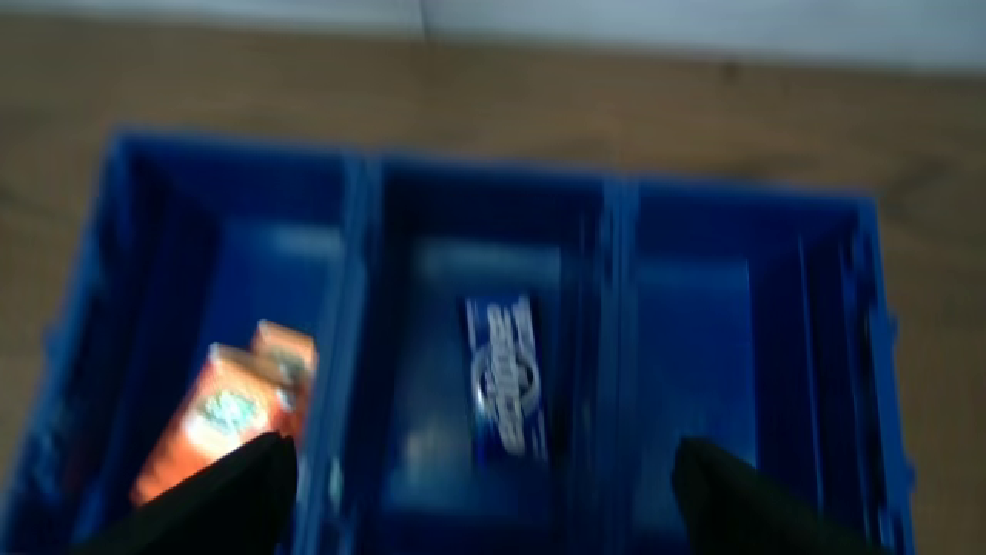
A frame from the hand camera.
Prompt: To get my fingers lined up with the blue-wrapped candy at x=506, y=378, which way and how far do I move sideways? Use a full sentence.
Response: In the left-right direction, the blue-wrapped candy at x=506, y=378 is displaced from the claw by 0.2 in to the right.

Prompt: What is the depth gap between the gripper fingertips and the blue-wrapped candy at x=506, y=378, along the approach direction only? Use a full sentence.
Response: Counting only the direction the gripper points, the blue-wrapped candy at x=506, y=378 is ahead of the jaw tips by 4.1 in.

